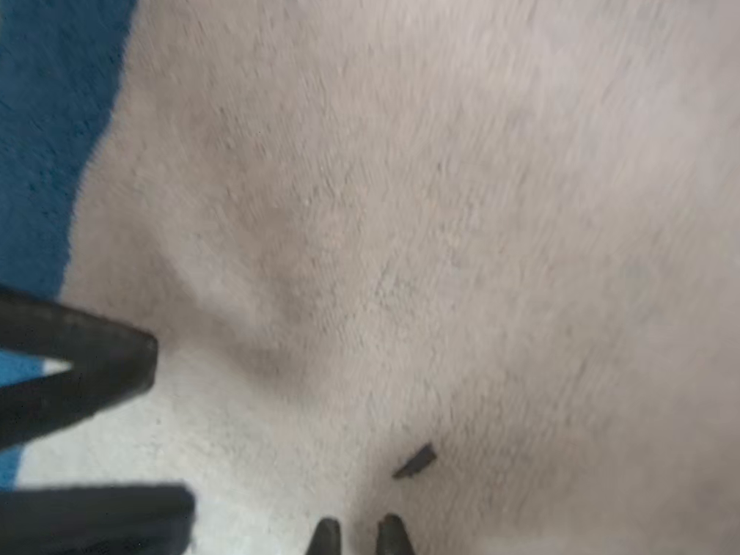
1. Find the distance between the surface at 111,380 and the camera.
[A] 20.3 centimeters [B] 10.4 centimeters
B
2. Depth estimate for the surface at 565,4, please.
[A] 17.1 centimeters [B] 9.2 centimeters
B
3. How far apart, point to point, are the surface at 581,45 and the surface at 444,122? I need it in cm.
2.8 centimeters.
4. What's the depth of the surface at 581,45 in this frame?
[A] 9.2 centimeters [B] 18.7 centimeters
A
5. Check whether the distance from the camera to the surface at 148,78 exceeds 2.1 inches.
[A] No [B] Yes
B
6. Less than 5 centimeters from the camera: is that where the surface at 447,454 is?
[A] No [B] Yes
A
